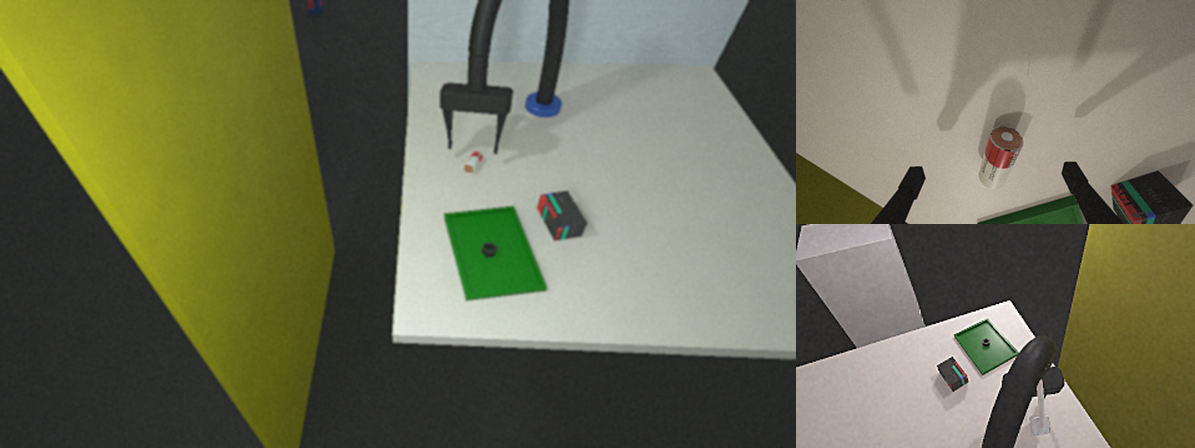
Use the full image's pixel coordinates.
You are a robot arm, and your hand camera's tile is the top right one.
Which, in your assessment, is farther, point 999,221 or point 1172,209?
point 999,221

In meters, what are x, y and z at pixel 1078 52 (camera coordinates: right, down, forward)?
(0.051, -0.037, 0.100)

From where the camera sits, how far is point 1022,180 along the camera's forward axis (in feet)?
0.606

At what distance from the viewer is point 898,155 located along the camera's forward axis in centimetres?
14.0

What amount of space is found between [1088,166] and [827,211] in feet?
2.009

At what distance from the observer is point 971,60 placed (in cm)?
9.7

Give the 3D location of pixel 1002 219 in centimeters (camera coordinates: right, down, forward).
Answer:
(1.0, 15.4, 23.3)

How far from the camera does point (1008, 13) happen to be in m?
0.084

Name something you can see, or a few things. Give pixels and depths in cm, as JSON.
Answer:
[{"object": "box", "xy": [1149, 201], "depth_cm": 18.6}, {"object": "battery", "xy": [1000, 156], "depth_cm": 11.4}]

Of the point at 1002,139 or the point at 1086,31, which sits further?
the point at 1002,139

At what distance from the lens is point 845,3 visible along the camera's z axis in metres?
0.075

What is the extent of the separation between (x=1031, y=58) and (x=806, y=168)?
1.932 ft

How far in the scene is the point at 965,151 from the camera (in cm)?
14.5

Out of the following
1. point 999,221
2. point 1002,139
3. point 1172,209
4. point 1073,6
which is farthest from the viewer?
point 999,221

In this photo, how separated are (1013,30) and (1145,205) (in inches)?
9.50

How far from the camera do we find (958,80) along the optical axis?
0.104 metres

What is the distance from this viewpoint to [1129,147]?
16.7 cm

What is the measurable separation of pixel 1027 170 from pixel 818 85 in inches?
7.00
